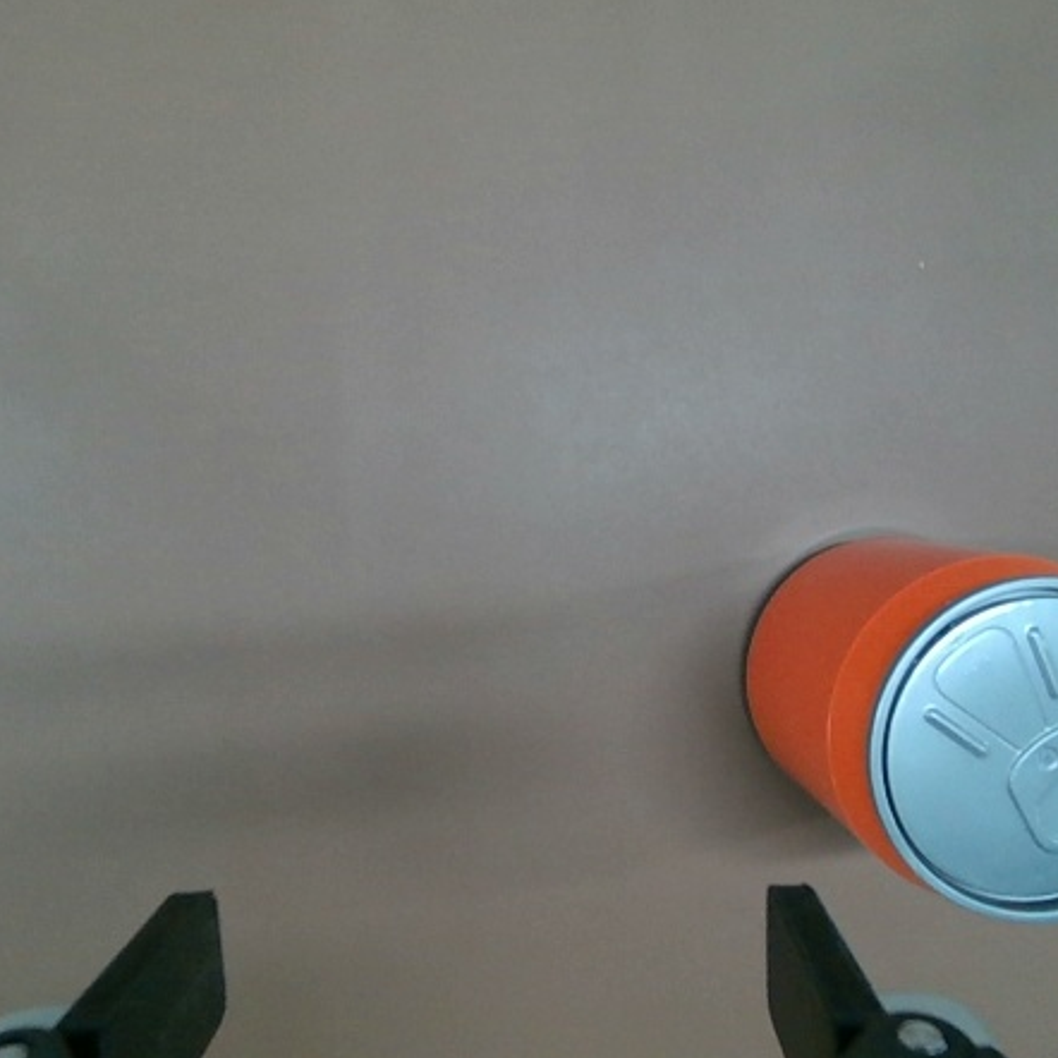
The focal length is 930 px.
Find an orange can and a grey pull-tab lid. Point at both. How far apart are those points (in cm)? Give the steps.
Orange can: at (994, 716), depth: about 42.6 cm
Grey pull-tab lid: at (1042, 721), depth: about 42.6 cm
Gap in the image plane: about 2.3 cm
Depth gap = 42.6 - 42.6 = 0.0 cm
Straight-line distance = sqrt(gap in the image plane^2 + depth gap^2) = sqrt(2.3^2 + 0.0^2) = 2.3 cm
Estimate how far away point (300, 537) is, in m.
0.605
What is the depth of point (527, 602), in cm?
61.6
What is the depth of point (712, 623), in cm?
62.3
